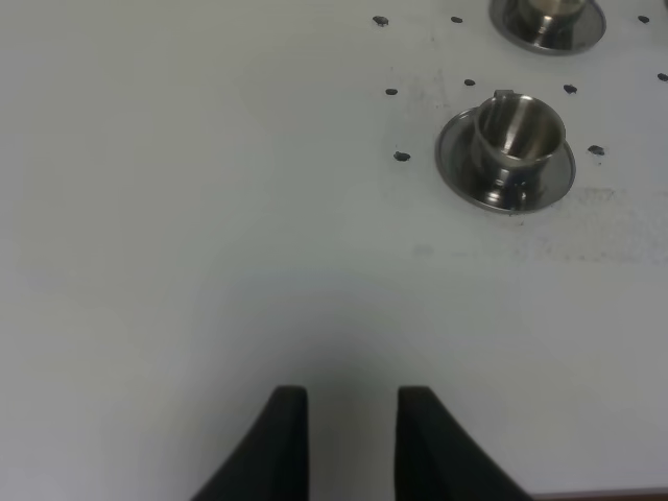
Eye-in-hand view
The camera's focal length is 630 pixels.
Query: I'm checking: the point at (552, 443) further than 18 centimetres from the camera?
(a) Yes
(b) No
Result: a
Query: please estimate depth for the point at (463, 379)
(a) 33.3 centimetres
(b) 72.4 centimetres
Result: a
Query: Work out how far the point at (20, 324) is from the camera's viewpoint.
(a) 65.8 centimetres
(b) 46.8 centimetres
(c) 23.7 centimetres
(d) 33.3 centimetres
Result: d
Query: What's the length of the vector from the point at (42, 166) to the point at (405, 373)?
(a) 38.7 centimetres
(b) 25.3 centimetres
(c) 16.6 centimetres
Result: b
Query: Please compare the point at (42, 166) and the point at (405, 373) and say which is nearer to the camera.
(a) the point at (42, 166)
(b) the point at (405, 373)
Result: b
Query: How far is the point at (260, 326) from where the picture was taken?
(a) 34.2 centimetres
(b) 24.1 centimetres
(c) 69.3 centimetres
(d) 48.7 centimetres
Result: a
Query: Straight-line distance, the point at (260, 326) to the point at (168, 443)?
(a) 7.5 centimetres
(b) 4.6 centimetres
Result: a
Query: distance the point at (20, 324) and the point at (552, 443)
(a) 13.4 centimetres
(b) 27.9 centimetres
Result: b
